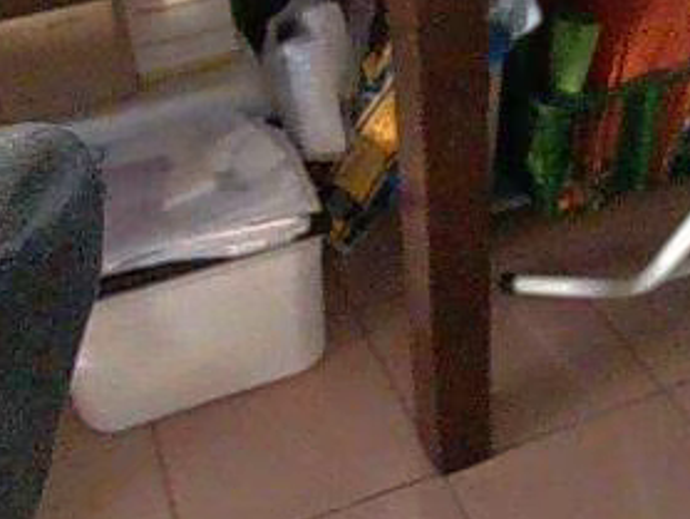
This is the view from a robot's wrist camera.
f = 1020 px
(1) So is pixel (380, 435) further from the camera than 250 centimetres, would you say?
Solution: Nope.
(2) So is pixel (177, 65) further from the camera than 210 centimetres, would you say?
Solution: Nope.
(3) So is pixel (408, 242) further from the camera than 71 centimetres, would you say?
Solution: Yep.
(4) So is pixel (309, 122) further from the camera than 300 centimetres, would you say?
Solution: Nope.
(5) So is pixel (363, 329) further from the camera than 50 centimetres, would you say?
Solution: Yep.
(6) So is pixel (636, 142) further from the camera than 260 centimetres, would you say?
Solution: Nope.
